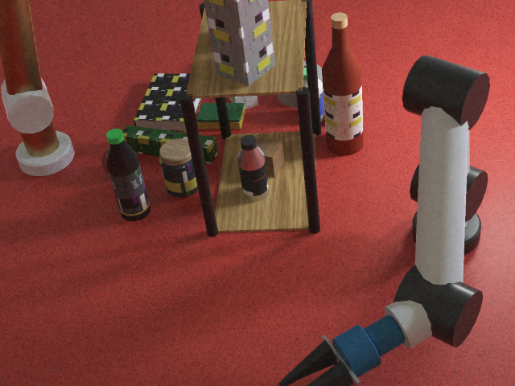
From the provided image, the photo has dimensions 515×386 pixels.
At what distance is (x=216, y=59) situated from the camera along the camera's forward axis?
1412 mm

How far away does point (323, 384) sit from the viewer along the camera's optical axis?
120.2cm

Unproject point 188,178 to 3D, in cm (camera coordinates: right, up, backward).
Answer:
(-13.4, 2.7, -165.9)

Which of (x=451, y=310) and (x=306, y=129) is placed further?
(x=306, y=129)

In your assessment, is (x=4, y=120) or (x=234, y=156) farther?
(x=4, y=120)

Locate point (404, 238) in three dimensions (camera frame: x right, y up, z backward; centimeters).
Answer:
(26.6, -8.3, -154.6)

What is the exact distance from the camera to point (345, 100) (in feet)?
5.384

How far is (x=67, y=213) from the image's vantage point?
169.4 centimetres

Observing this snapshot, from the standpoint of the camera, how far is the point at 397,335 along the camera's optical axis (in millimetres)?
1229

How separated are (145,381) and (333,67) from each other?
67.2 cm

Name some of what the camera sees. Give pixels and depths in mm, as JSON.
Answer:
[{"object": "jar", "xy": [178, 168], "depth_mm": 1636}]

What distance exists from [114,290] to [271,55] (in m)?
0.503

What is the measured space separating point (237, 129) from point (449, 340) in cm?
77.6

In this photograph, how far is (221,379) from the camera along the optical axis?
4.461 ft

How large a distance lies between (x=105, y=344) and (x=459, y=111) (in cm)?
69.5

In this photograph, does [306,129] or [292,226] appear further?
[292,226]

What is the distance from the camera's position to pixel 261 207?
1.639m

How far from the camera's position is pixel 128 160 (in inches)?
61.71
